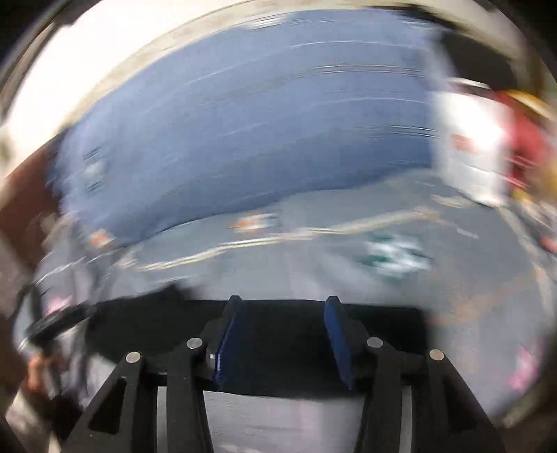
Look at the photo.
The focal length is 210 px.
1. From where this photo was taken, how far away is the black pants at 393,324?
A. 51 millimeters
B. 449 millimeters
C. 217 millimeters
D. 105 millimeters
C
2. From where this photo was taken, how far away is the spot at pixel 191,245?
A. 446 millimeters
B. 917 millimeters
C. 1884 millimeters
A
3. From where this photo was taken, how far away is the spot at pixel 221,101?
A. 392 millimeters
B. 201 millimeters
A
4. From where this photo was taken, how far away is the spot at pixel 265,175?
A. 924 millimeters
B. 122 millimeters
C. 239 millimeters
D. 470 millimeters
D
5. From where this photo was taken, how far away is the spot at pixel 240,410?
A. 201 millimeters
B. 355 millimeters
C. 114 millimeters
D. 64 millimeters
A
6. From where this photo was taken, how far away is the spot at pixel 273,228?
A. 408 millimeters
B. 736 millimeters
A
